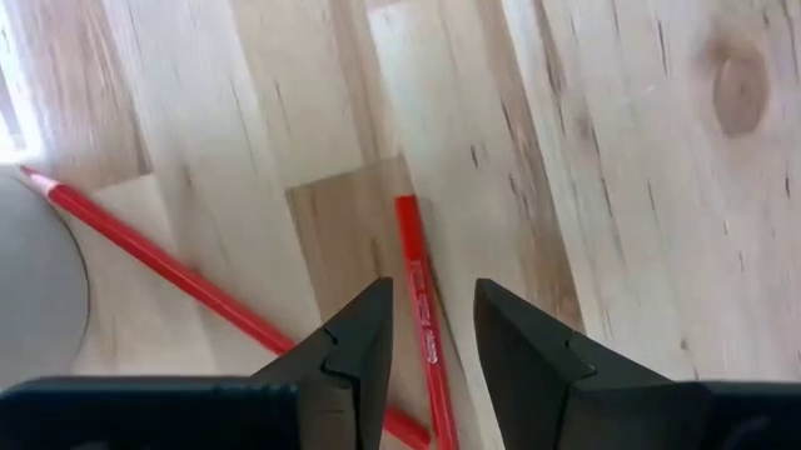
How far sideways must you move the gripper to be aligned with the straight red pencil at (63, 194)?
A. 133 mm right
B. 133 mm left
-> B. 133 mm left
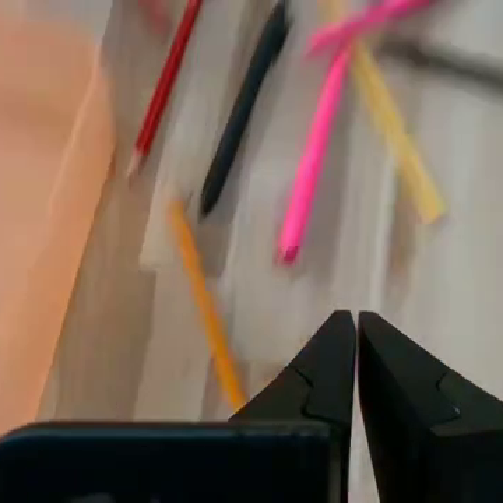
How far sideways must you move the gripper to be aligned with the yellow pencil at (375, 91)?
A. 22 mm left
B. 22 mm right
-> B. 22 mm right
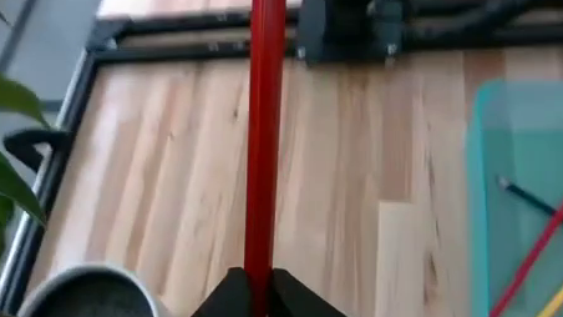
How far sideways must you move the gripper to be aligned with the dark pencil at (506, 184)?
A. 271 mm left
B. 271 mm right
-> B. 271 mm right
